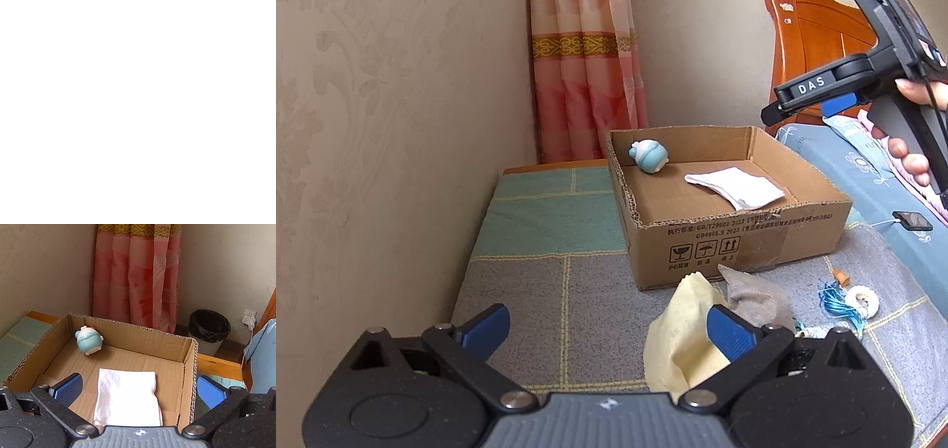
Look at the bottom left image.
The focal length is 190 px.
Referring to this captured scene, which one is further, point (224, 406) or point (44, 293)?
point (44, 293)

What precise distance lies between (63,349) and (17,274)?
237mm

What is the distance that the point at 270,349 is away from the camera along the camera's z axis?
2.452ft

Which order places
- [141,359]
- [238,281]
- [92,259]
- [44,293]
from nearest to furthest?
[141,359] < [44,293] < [92,259] < [238,281]

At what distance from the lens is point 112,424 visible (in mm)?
239

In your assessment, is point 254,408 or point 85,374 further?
point 85,374

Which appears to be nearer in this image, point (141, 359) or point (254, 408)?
point (254, 408)

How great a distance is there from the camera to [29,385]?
26.3 cm

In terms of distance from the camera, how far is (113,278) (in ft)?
2.409

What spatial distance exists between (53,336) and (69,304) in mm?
387

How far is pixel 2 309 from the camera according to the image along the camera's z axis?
36.1 centimetres

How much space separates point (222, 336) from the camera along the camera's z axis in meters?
0.971

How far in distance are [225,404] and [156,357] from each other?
290mm

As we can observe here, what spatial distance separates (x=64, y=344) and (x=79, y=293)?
1.359ft

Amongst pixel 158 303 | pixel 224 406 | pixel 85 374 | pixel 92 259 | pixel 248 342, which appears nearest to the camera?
pixel 224 406

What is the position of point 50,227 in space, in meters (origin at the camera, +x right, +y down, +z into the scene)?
(-0.250, -0.308, 0.420)

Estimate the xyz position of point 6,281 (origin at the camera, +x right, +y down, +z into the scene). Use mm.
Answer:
(-314, -128, 344)

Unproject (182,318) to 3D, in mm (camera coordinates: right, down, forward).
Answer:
(296, -118, 1217)

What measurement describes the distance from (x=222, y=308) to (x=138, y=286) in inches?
25.40

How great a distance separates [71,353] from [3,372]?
155 mm

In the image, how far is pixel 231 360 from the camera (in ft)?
3.741

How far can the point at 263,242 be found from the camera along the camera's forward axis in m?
0.762

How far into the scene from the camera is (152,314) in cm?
82.1
